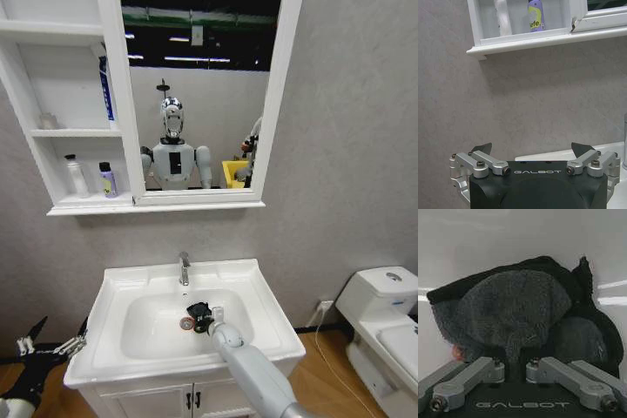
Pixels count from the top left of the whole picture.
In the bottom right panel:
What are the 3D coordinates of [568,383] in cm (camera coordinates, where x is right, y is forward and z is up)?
(1.8, 13.9, -2.8)

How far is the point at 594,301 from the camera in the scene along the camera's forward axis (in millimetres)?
229

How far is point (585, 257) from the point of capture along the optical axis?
0.734 ft

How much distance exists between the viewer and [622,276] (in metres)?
0.221

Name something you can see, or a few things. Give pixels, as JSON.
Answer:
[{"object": "dark grey towel", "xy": [512, 309]}]

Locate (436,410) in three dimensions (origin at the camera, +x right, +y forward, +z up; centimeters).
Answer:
(-3.1, 12.1, -3.4)

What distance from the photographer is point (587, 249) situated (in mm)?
220

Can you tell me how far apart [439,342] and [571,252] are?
11.1 cm

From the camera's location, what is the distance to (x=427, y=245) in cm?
23.7

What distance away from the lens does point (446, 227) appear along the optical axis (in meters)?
0.225

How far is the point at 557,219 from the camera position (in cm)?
21.0

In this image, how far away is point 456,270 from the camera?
244mm
